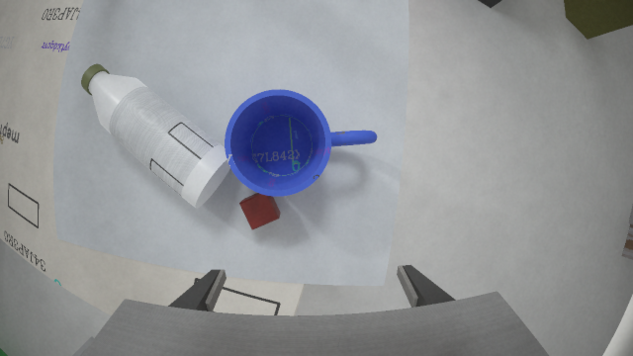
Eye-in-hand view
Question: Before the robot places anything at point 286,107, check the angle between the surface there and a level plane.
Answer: 84°

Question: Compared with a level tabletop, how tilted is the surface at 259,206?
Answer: 0°

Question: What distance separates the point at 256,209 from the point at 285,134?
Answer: 7 cm

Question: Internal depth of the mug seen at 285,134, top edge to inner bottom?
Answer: 6 cm

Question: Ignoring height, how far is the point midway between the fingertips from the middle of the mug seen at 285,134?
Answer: 7 cm

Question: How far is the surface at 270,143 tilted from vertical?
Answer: 90°

